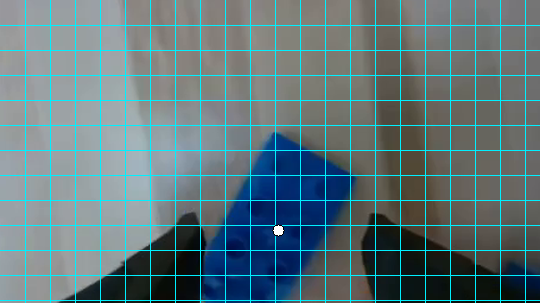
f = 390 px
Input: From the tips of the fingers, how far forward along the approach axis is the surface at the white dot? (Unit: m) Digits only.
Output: 0.013
